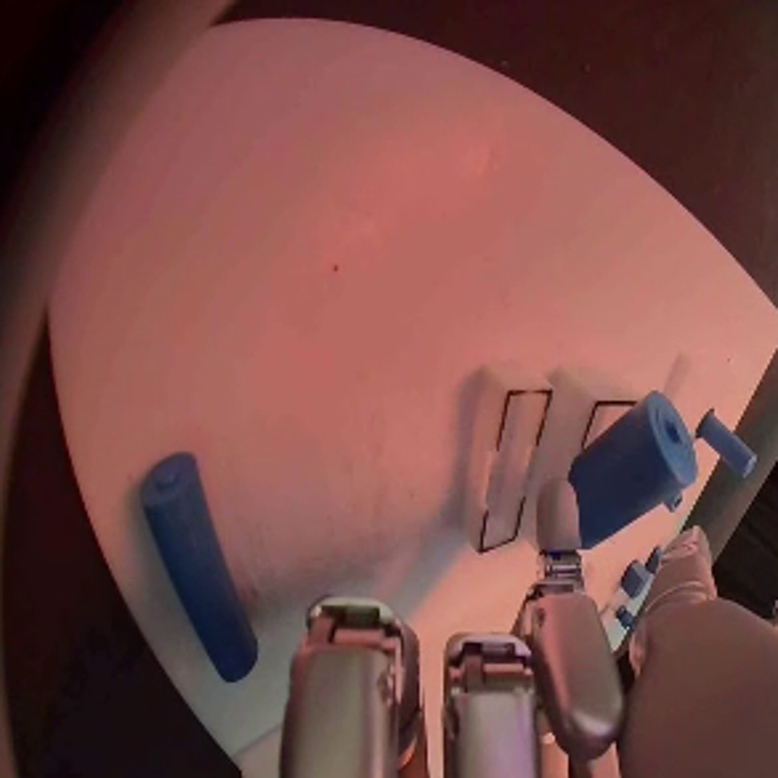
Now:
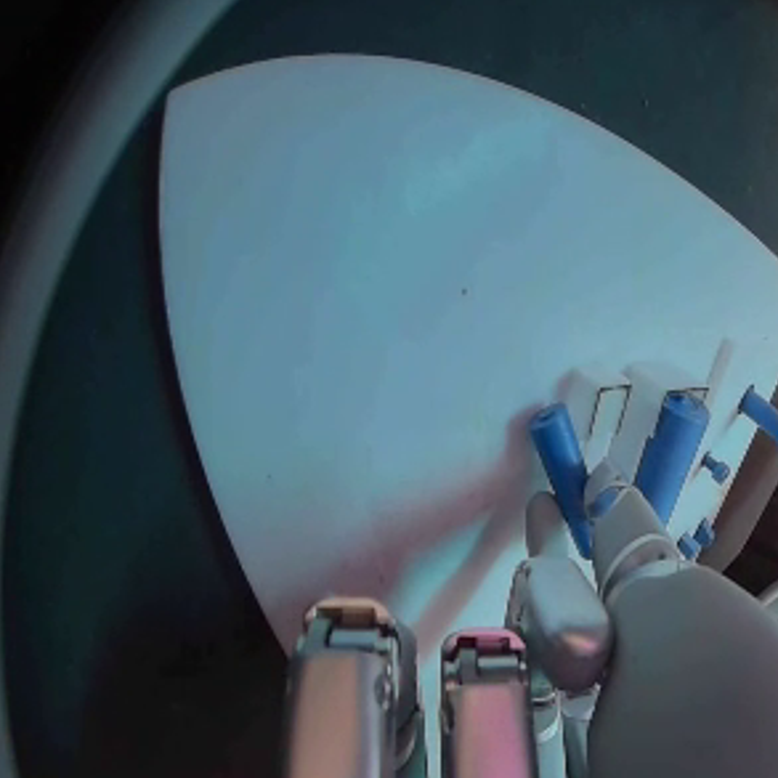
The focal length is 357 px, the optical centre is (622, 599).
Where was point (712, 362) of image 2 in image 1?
[666, 378]
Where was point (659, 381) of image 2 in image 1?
[591, 389]
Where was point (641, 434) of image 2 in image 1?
[566, 447]
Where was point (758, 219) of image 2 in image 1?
[725, 226]
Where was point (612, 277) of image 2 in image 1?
[535, 264]
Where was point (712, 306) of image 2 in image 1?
[666, 315]
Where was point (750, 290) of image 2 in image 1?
[712, 304]
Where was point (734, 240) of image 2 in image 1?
[694, 243]
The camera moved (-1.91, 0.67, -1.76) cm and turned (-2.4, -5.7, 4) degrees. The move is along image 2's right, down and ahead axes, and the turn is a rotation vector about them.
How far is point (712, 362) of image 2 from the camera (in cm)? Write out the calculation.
Same point in image 1: (666, 378)
Lens distortion: too large to triangulate
Depth ≈ 18.6 cm
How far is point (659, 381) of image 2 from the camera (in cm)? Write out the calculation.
Same point in image 1: (591, 389)
Lens distortion: too large to triangulate
Depth ≈ 13.4 cm
